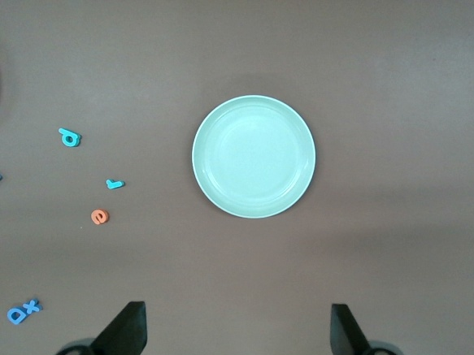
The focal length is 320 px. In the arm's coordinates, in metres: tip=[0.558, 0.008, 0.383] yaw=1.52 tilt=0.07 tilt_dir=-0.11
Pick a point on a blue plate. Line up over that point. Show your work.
Blue plate: at (254, 154)
Spot straight below the gripper: (254, 190)
Error right in the picture ≈ 0.000 m
Error up in the picture ≈ 0.061 m
Picture right, in the arm's axes = (cos(yaw), sin(yaw)) = (cos(1.52), sin(1.52)) = (0.051, 0.999)
Picture up, in the arm's axes = (-sin(yaw), cos(yaw)) = (-0.999, 0.051)
Move = error right × picture right + error up × picture up = 0.000 × (0.051, 0.999) + 0.061 × (-0.999, 0.051) = (-0.061, 0.003) m
New position = tip + move = (0.558, 0.008) + (-0.061, 0.003) = (0.497, 0.011) m
Length of the move = √((-0.061)² + 0.003²) = 0.061 m
Lined up before moving (within 0.02 m)? 0.061 ≥ 0.02, so no
